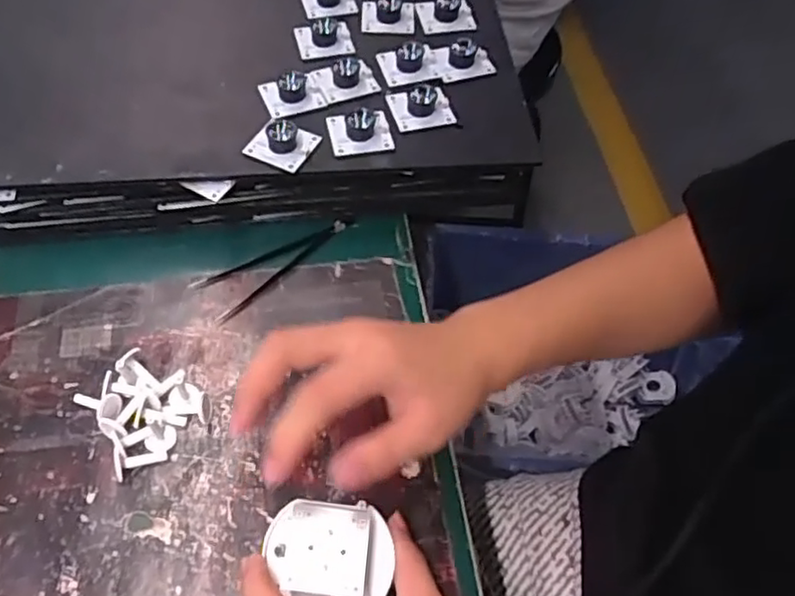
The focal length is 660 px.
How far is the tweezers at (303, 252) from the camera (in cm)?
49.6
